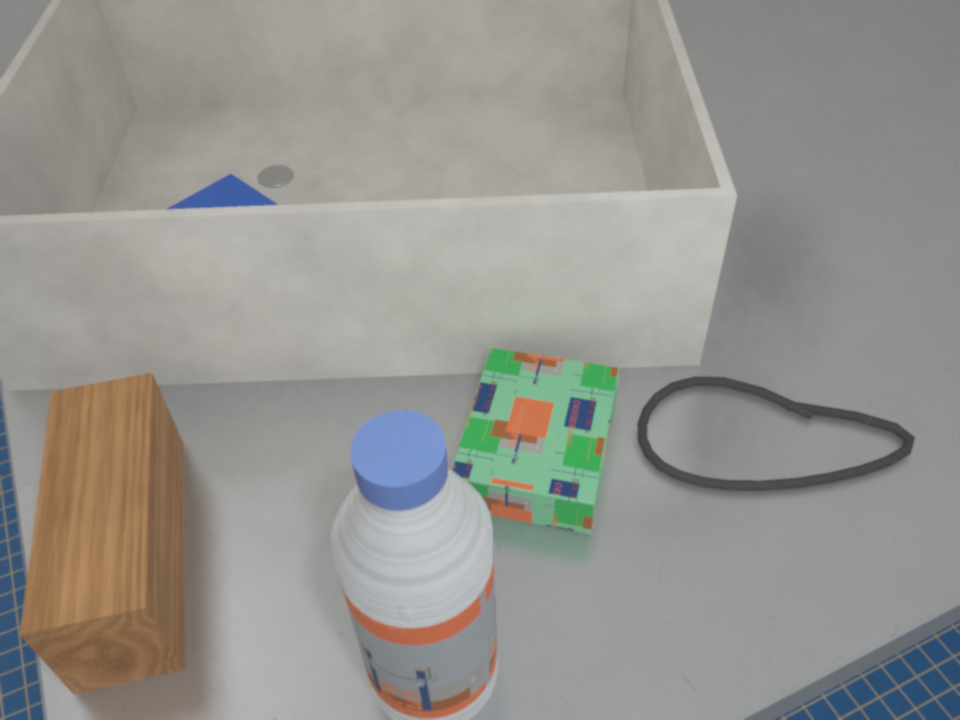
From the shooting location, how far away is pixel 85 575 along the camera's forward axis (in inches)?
14.58

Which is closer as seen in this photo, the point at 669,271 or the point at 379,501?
the point at 379,501

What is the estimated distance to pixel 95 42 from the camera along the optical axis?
2.106 feet

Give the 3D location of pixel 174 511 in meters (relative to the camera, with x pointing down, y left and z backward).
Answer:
(0.074, 0.149, -0.438)

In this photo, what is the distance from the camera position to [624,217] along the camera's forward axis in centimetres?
43.7

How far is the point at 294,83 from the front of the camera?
2.307ft

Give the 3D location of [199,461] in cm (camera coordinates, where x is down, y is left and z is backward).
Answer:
(5.4, 15.0, -48.1)

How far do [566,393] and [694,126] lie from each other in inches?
6.27

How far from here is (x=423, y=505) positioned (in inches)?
11.24

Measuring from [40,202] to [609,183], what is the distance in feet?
1.22

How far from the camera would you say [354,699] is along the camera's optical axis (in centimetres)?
39.1

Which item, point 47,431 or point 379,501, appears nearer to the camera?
point 379,501

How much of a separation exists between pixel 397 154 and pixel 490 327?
228mm

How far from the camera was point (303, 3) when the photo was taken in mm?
656

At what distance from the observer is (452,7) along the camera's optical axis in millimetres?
661

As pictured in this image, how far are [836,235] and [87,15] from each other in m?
0.54

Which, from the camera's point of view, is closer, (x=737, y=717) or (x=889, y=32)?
(x=737, y=717)

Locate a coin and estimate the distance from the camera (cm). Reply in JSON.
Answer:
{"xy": [275, 176], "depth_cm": 64.6}
